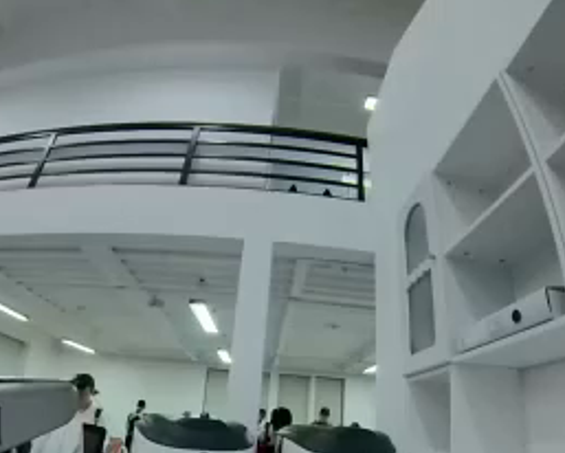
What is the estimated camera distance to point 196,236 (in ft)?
8.082

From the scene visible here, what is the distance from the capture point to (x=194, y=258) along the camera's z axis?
3.271 meters

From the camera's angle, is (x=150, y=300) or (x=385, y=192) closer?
(x=385, y=192)

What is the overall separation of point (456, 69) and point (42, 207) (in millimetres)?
3038

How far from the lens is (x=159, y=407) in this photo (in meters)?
5.513

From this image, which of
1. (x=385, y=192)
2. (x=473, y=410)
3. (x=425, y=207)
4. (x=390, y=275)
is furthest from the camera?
(x=385, y=192)

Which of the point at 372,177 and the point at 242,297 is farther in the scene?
the point at 372,177

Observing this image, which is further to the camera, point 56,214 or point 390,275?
point 56,214

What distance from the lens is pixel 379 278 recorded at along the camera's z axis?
2230 mm

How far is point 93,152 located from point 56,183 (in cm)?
46.3

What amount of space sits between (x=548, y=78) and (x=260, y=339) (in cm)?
192.4

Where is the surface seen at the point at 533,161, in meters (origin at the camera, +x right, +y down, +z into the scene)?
(0.507, -0.165, 0.623)

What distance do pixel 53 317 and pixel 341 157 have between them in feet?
16.794

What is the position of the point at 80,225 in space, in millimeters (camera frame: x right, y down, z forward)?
(-1595, -87, 2482)

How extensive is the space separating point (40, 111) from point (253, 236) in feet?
11.338

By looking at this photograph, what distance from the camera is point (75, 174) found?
2982mm

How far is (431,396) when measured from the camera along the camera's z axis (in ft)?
3.082

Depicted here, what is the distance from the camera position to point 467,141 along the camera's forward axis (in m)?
0.971

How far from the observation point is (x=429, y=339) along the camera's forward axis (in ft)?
2.923

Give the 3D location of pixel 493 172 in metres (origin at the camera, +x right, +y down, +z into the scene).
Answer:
(0.684, -0.212, 1.036)

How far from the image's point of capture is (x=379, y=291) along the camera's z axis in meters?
2.170

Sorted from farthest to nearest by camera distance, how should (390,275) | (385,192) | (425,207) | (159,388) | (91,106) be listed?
(159,388), (91,106), (385,192), (390,275), (425,207)

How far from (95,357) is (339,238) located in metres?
5.938
